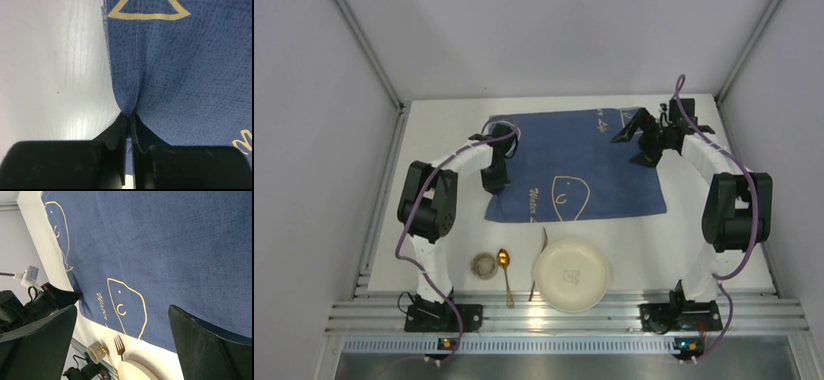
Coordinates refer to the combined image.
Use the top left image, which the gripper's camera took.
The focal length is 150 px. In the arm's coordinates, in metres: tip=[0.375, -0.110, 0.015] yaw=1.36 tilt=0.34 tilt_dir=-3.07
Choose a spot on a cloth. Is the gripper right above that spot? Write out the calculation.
Cloth: pixel (189, 78)
Where the gripper would land: (128, 114)
Offset right in the image: about 0.047 m
Offset up in the image: about 0.043 m
Image right, in the arm's axes = (cos(yaw), sin(yaw)) = (cos(1.36), sin(1.36)) = (0.209, 0.978)
Image up, in the arm's axes = (-sin(yaw), cos(yaw)) = (-0.978, 0.209)
Move = offset right * image right + offset up * image up = 0.047 * (0.209, 0.978) + 0.043 * (-0.978, 0.209) = (-0.032, 0.055) m
New position = tip + move = (0.375, -0.110) + (-0.032, 0.055) = (0.343, -0.055) m
Length of the move = sqrt((-0.032)^2 + 0.055^2) = 0.064 m
Lined up (within 0.02 m)? 0.064 >= 0.02, so no
